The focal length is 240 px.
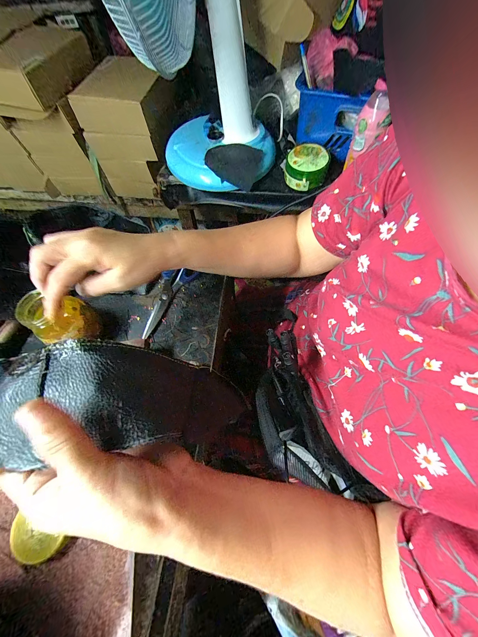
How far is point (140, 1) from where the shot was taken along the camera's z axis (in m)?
0.31

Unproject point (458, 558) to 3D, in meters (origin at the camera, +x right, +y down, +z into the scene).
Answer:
(0.127, 0.139, 0.138)

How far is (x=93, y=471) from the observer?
132mm

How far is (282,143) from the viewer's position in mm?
654

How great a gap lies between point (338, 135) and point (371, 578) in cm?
73.9

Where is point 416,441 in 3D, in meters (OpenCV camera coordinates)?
(0.126, 0.088, 0.170)

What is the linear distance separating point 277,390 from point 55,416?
0.30 m

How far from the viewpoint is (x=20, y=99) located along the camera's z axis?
0.64m

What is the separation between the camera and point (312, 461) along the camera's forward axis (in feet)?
1.22

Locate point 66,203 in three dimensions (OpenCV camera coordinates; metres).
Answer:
(-0.728, -0.486, 1.004)

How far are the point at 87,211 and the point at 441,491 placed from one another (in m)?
0.53

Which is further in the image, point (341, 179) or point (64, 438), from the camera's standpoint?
point (341, 179)

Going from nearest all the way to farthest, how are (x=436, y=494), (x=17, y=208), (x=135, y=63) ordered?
(x=436, y=494)
(x=135, y=63)
(x=17, y=208)

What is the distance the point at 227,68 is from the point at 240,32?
5.7 centimetres

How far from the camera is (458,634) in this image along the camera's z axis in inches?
5.13

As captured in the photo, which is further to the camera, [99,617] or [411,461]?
[99,617]

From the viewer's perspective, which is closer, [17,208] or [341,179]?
[341,179]

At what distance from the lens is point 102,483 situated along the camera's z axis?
13.1 centimetres

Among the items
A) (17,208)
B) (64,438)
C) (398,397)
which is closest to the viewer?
(64,438)

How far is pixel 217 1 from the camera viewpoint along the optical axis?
41.6cm

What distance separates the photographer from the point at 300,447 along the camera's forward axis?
38.6 centimetres

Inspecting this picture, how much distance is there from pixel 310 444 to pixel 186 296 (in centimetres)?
29.1

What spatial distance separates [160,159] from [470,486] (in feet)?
3.06
